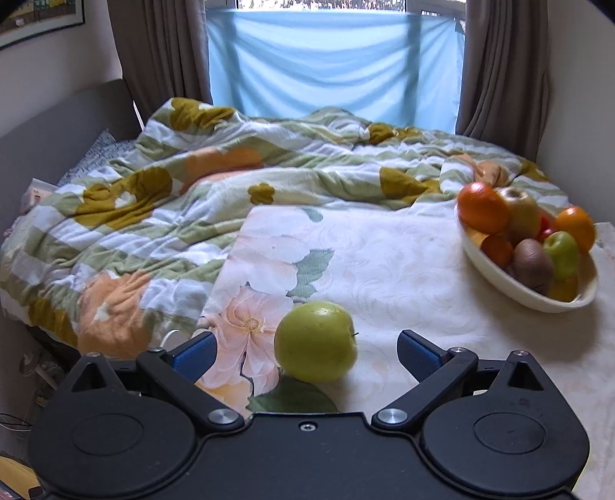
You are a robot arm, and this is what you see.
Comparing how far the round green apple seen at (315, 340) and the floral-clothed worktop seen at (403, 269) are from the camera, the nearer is the round green apple.
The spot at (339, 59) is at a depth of 112.6 centimeters.
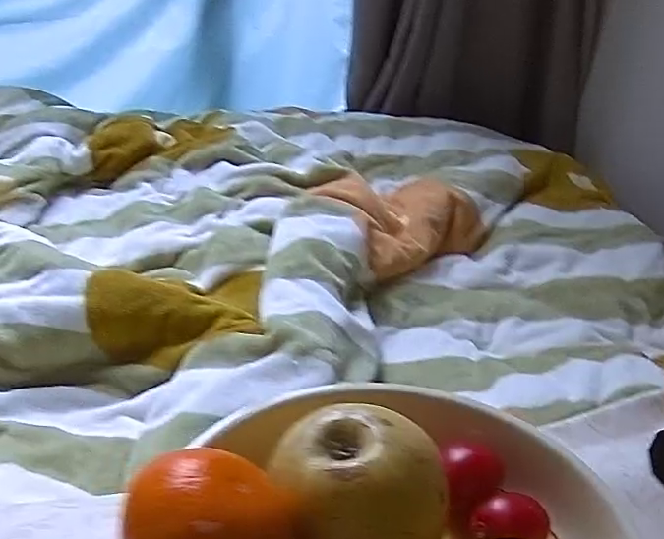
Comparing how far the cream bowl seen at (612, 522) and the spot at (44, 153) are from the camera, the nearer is the cream bowl seen at (612, 522).
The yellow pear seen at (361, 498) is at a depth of 23.5 centimeters.
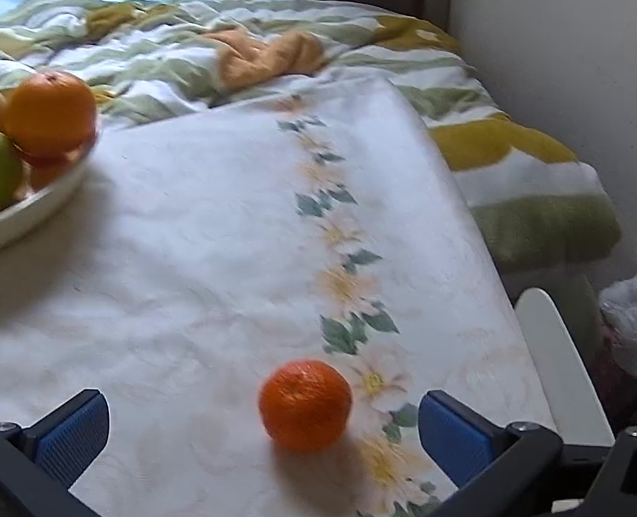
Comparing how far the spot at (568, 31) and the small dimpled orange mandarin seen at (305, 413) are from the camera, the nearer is the small dimpled orange mandarin seen at (305, 413).
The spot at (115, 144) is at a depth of 35.3 centimeters.
